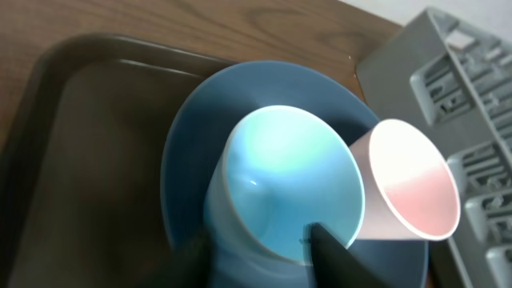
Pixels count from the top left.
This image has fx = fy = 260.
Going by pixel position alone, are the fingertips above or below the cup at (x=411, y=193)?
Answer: Below.
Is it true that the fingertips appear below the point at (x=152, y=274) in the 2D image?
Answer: No.
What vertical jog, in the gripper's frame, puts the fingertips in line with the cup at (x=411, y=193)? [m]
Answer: Down 0.04 m.
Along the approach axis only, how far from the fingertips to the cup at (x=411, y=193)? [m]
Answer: Approximately 0.08 m.
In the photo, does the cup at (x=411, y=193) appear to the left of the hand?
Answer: No
